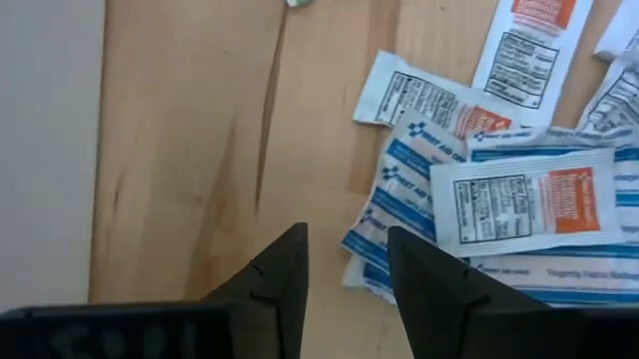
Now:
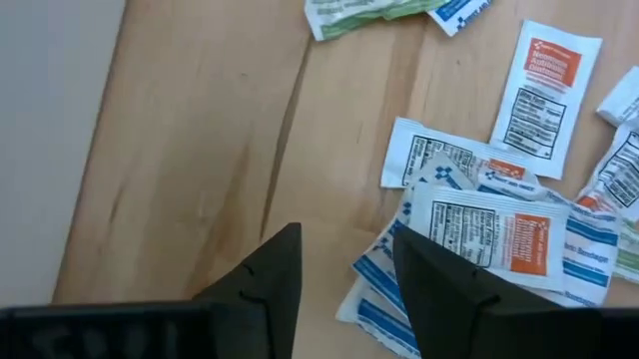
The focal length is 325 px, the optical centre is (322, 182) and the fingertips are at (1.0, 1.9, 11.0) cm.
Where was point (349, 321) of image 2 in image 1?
[357, 286]
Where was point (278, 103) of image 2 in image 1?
[260, 73]
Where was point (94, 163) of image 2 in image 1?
[103, 156]
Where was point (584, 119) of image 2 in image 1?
[580, 62]
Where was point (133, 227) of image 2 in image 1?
[136, 212]
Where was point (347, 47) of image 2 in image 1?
[324, 9]
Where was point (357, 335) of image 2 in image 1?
[366, 299]
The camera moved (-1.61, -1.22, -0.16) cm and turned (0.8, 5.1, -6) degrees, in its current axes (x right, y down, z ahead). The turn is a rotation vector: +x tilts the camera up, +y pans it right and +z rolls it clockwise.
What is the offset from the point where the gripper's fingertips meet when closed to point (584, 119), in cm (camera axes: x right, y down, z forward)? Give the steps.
In image 1: (580, 62)
Lens distortion: small
Without the rotation = (580, 62) rotated by (-0.8, -5.1, 6) degrees = (545, 99)
Parallax in x = 545 - 584 = -39 px
Pixels from centre = 545 - 322 = 223 px
Depth = (focal length × move right - pixels from centre × move ahead) / parallax = (325 × (-1.61) - 223 × (-0.16)) / (-39) = (-523.25 - (-35.68)) / (-39) = -487.57 / (-39) = 12.5 cm
Right of the camera ≈ 10.3 cm
Down from the camera ≈ -2.5 cm
Offset = (right, down, depth) - fingertips = (10.3, -2.5, 12.5) - (1.0, 1.9, 11.0) = (9.3, -4.4, 1.5) cm
Between the fingers? no
